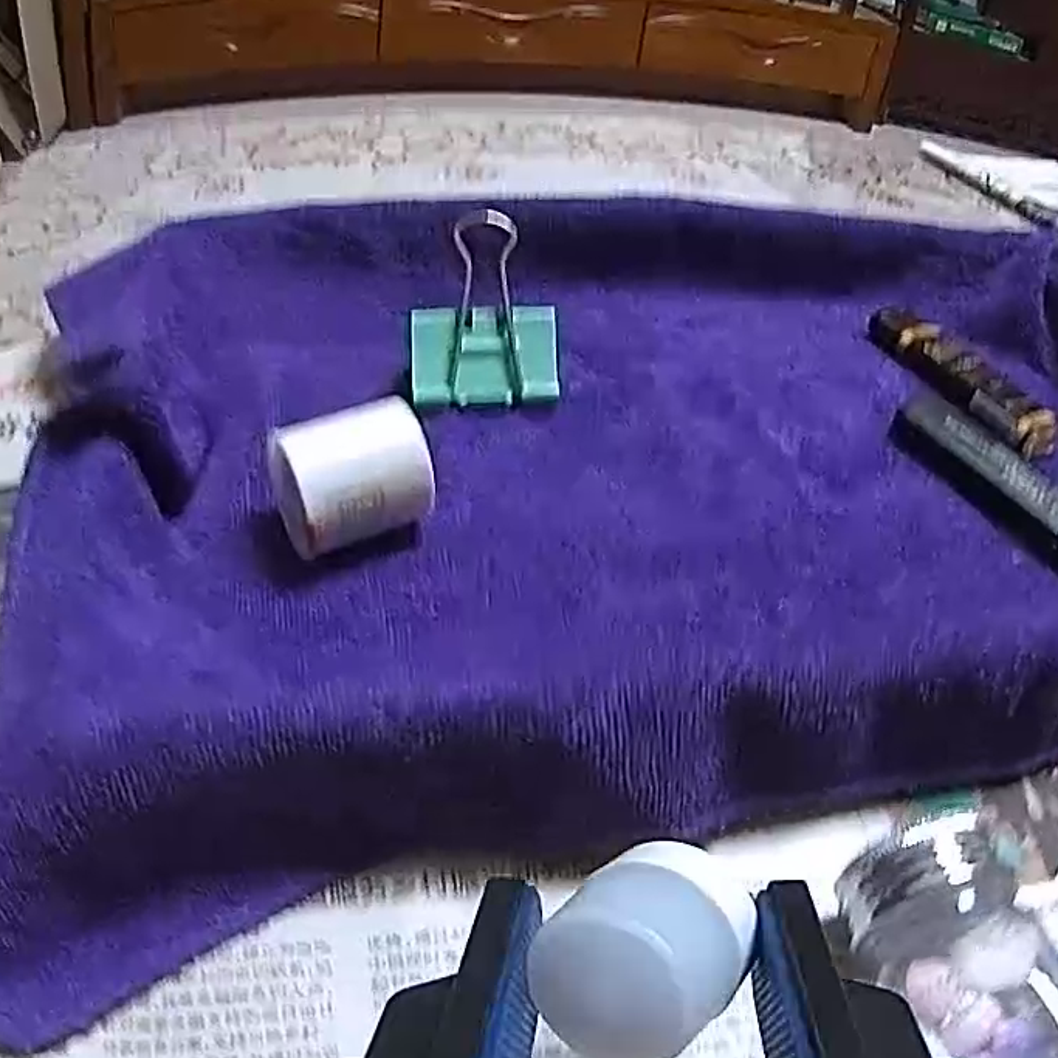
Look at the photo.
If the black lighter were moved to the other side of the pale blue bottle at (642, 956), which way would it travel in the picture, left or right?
Left.
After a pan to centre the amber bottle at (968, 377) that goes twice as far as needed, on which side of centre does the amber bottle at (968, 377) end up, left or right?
Left.
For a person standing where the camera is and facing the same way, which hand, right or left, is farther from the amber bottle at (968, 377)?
Left.
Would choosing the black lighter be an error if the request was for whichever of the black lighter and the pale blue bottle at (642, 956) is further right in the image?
No.
